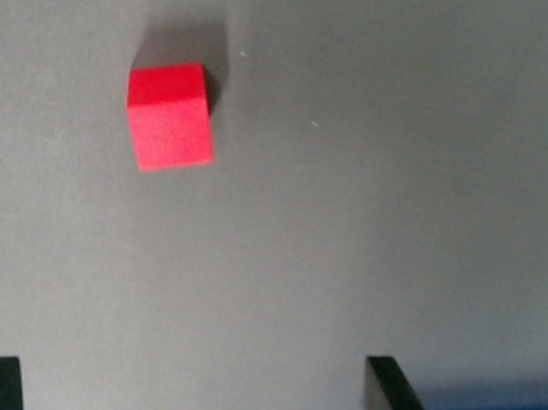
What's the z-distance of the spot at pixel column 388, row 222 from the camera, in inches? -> 14.4 in.
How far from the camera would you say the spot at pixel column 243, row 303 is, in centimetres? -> 39.7 cm.
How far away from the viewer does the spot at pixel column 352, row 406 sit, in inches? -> 19.7 in.
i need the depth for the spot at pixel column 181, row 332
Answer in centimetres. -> 40.8 cm.
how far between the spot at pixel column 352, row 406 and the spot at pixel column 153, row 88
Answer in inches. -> 13.6 in.
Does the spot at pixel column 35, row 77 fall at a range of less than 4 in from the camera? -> No.
